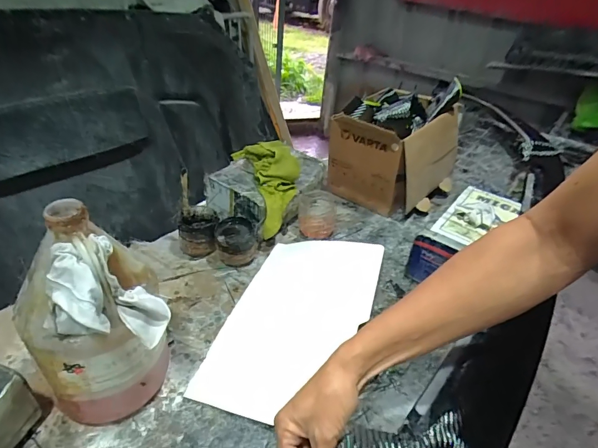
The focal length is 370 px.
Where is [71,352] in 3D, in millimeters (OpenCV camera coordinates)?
(-238, 135, 375)

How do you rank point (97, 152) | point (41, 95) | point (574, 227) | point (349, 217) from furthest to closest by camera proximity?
1. point (97, 152)
2. point (41, 95)
3. point (349, 217)
4. point (574, 227)

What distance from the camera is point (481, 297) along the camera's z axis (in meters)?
0.36

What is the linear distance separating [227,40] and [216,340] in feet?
4.23

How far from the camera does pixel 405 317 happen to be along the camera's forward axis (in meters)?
0.37

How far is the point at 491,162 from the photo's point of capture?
1.15 metres

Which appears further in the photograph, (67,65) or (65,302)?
(67,65)

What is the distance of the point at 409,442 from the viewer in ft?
1.22

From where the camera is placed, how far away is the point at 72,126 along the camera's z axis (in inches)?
47.37

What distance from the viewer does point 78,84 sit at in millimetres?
1206

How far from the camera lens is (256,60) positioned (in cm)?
213.2

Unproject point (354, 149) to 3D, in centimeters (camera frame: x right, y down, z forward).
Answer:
(12.7, -17.2, 86.9)

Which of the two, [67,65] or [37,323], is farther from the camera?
[67,65]

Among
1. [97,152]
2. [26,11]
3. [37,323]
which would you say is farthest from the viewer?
[97,152]

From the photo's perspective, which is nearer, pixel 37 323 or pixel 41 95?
pixel 37 323

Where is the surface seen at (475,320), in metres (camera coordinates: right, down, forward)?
(0.168, 0.093, 0.368)

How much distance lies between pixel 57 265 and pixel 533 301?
452 mm

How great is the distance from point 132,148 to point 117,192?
7.71 inches

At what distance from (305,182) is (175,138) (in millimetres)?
886

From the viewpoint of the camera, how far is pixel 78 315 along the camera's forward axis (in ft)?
1.08

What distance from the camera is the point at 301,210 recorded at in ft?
2.66

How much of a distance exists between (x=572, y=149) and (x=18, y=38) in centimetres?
167.0

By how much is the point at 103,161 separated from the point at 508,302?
4.446 ft
